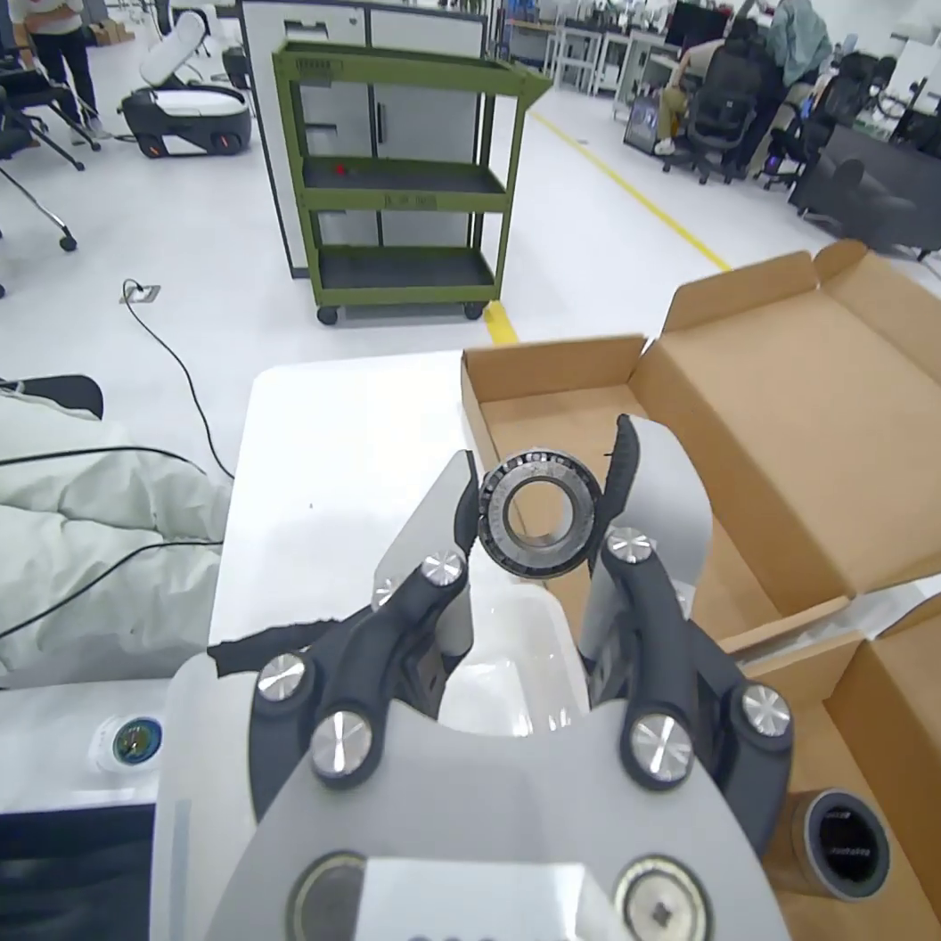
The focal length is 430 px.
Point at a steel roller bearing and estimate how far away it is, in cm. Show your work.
Position in the image: (556, 553)
Edges: (523, 577), (549, 450)
Apparent size = sqrt((549 - 523)**2 + (577 - 450)**2) = 130 px
Actual size ~ 3.6 cm
Distance from the camera = focal length * actual size / apparent size = 430 * 3.6 / 130 = 11.9 cm
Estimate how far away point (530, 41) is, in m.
4.305
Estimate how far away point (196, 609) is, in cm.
49.3
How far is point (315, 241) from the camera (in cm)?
130.7
